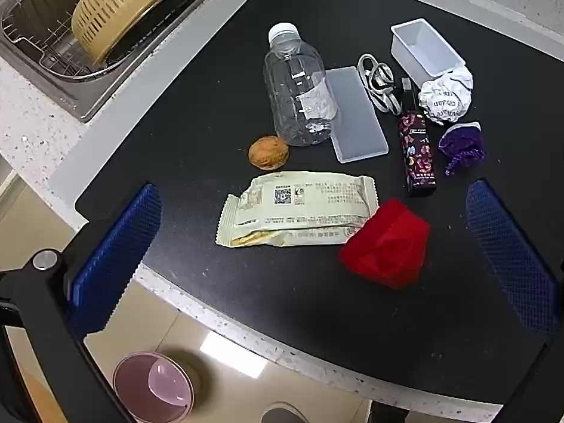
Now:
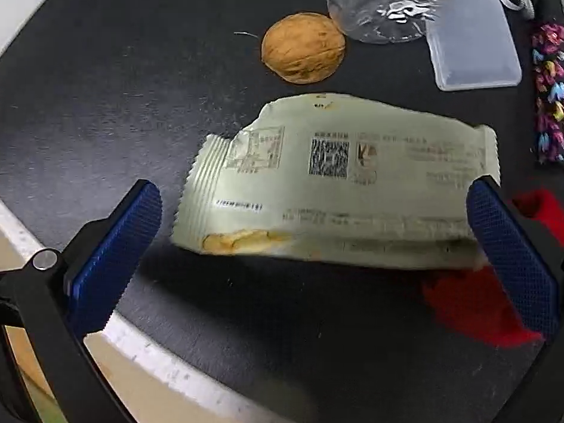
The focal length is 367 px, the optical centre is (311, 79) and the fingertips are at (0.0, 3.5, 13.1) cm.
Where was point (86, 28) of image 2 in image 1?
[154, 154]
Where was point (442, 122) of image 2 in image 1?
[336, 175]
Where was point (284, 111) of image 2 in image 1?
[262, 180]
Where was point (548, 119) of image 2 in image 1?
[407, 166]
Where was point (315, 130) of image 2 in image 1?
[275, 186]
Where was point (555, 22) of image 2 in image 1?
[408, 113]
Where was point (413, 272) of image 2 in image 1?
[333, 245]
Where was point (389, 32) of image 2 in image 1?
[308, 139]
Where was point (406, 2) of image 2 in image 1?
[313, 124]
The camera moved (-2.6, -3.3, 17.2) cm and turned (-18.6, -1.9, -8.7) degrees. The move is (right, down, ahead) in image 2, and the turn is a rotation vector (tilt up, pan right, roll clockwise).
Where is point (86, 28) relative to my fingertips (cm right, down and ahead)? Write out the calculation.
Same point in image 1: (154, 154)
Lens distortion: too large to triangulate
Estimated depth ≈ 15.7 cm
Right of the camera ≈ -11.2 cm
Down from the camera ≈ -2.5 cm
Offset = (right, down, depth) - fingertips = (-11.2, -2.5, 15.7) - (0.0, 3.5, 13.1) = (-11.2, -6.0, 2.6) cm
Between the fingers? no
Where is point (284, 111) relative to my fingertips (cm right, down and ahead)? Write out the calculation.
Same point in image 1: (262, 180)
Lens distortion: too large to triangulate
Estimated depth ≈ 13.8 cm
Right of the camera = (x - centre x) * depth / focal length = (284 - 311) * 13.8 / 367 = -1.0 cm
Down from the camera = (y - centre y) * depth / focal length = (111 - 79) * 13.8 / 367 = 1.2 cm
Offset = (right, down, depth) - fingertips = (-1.0, 1.2, 13.8) - (0.0, 3.5, 13.1) = (-1.0, -2.3, 0.7) cm
Between the fingers? no
